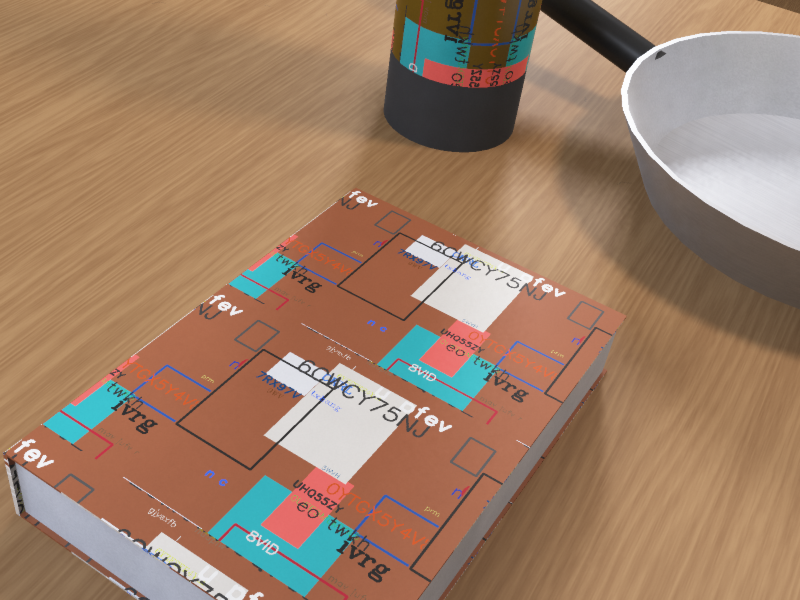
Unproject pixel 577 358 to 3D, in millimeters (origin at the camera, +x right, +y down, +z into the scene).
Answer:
(68, 22, 380)

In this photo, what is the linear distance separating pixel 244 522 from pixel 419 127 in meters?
0.29

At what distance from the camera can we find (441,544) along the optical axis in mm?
308

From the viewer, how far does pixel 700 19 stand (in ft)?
2.35

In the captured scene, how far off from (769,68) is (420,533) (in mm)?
424

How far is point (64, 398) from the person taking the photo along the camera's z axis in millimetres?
377

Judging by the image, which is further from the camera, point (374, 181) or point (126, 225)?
point (374, 181)

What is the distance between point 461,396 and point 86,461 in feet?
0.43

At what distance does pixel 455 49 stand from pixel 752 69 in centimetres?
21.2

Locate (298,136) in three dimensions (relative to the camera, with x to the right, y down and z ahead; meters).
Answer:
(-0.055, -0.089, 0.536)

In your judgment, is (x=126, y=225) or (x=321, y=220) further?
(x=126, y=225)

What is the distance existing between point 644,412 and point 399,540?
0.14 metres

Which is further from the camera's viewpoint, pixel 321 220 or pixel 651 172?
pixel 651 172

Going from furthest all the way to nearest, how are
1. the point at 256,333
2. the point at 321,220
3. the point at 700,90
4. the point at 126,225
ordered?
1. the point at 700,90
2. the point at 126,225
3. the point at 321,220
4. the point at 256,333

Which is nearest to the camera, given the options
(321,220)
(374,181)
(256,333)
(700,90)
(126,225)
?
(256,333)

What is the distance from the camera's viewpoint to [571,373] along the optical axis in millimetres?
373

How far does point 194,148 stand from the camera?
20.29 inches

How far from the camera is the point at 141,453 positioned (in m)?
0.32

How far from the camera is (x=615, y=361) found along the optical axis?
429mm

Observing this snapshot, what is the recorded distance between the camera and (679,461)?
390 millimetres

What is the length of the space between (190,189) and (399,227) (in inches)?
4.74

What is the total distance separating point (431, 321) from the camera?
38.6 cm

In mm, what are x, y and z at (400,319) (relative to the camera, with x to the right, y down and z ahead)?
(0, 8, 385)
